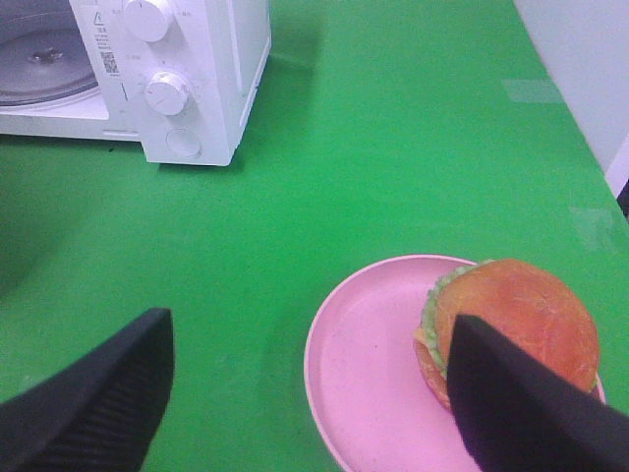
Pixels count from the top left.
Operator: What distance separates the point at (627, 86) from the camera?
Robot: 19.9 in
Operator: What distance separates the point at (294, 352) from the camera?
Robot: 15.1 in
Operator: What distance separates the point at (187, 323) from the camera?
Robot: 16.0 in
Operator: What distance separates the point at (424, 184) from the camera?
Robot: 20.0 in
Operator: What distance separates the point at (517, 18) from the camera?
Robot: 29.7 in
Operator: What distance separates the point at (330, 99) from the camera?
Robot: 24.7 in
